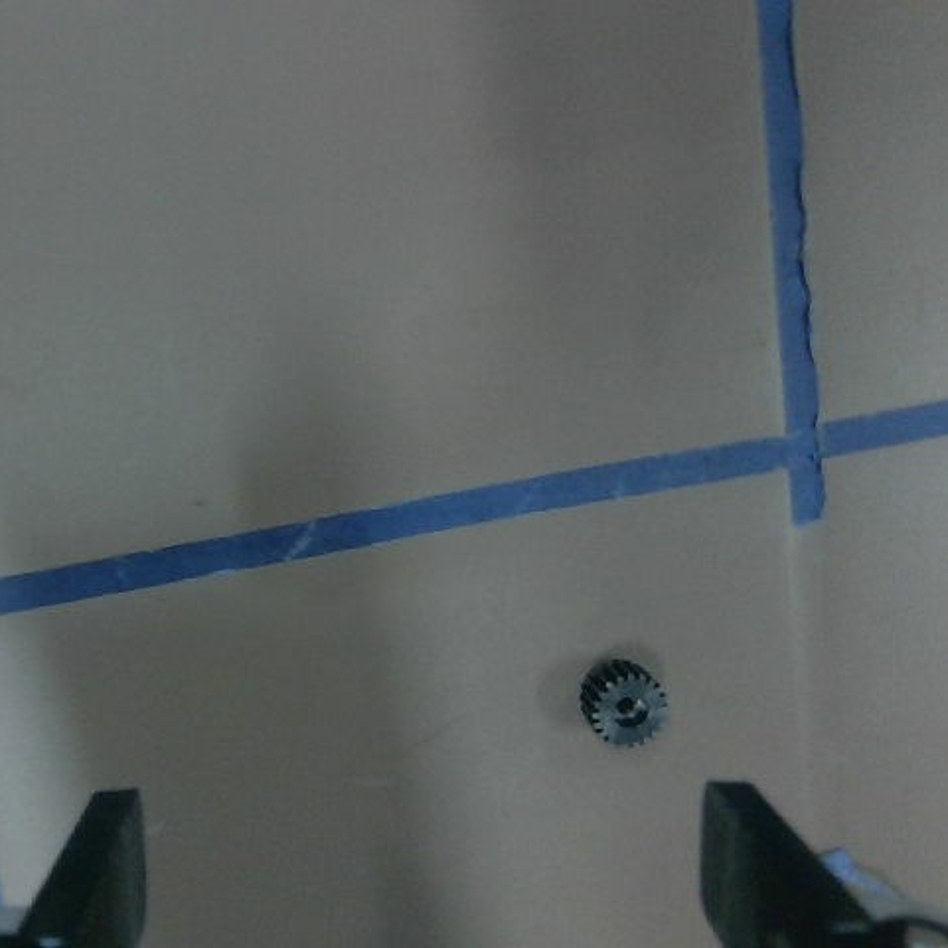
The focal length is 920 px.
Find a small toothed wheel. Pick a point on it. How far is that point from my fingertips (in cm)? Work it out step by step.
Where the fingertips would meet: at (416, 806), depth ≈ 16.0 cm
Small toothed wheel: at (623, 700), depth ≈ 25.5 cm
Forward = object depth − fingertip depth = 25.5 − 16.0 = 9.5 cm
Right of the fingertips ≈ 6.5 cm
Down from the fingertips ≈ 0.5 cm
Straight-line distance = √(forward² + right² + down²) = √(9.5² + 6.5² + 0.5²) = 11.5 cm
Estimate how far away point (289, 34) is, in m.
0.22
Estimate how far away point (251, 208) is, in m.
0.23
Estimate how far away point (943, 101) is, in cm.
23.6
